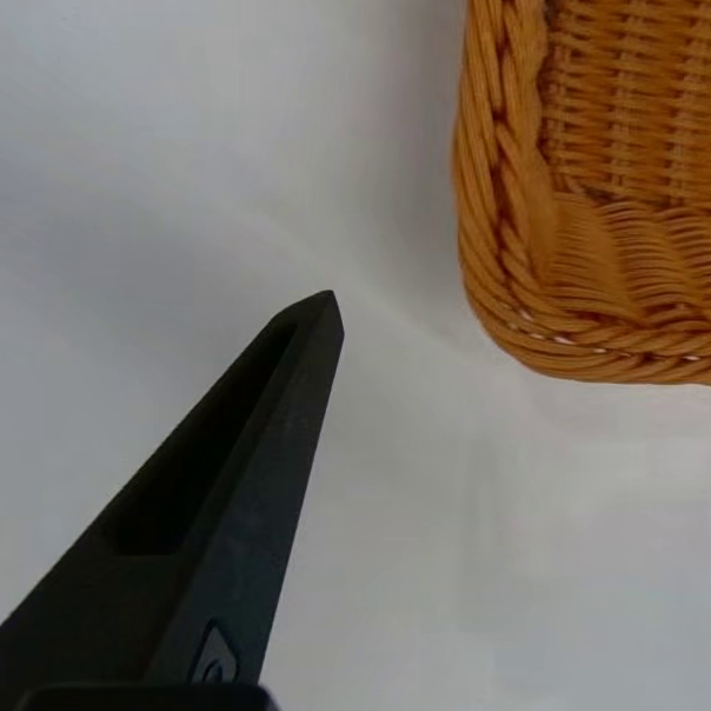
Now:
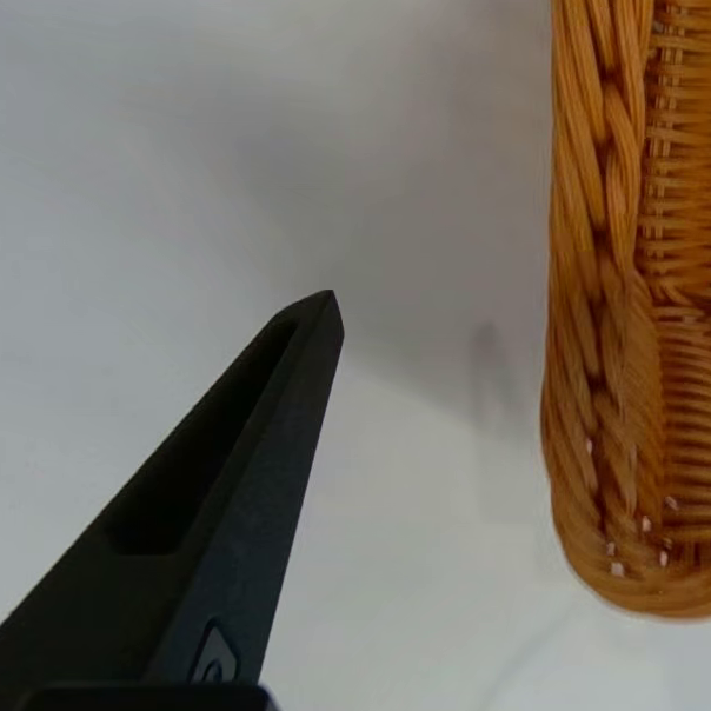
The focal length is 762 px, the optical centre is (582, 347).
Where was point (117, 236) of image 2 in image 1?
[86, 80]
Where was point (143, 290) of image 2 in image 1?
[101, 133]
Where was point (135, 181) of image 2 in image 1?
[112, 34]
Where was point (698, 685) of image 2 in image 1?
[597, 632]
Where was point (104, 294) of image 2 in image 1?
[65, 132]
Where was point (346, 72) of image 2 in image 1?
out of view
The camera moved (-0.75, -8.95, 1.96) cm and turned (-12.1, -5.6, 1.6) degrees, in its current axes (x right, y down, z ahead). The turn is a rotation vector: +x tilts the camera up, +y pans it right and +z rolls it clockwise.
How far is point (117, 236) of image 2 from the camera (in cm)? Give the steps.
Match in image 1: (86, 80)
Lens distortion: small
Corrected for the turn = (86, 80) rotated by (12.1, 5.6, -1.6) degrees = (134, -81)
Disparity in y = -81 - 236 = -317 px
Pixels from centre = -81 - 347 = -428 px
Depth = (focal length * move down - pixels from centre * move ahead) / disparity = (762 * (-8.95) - (-428) * 1.96) / (-317) = (-6819.9 - (-838.88)) / (-317) = -5981.02 / (-317) = 18.9 cm
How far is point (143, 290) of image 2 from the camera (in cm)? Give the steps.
Match in image 1: (101, 133)
Lens distortion: small
Corrected for the turn = (101, 133) rotated by (12.1, 5.6, -1.6) degrees = (157, -23)
Disparity in y = -23 - 290 = -313 px
Pixels from centre = -23 - 347 = -370 px
Depth = (focal length * move down - pixels from centre * move ahead) / disparity = (762 * (-8.95) - (-370) * 1.96) / (-313) = (-6819.9 - (-725.2)) / (-313) = -6094.7 / (-313) = 19.5 cm
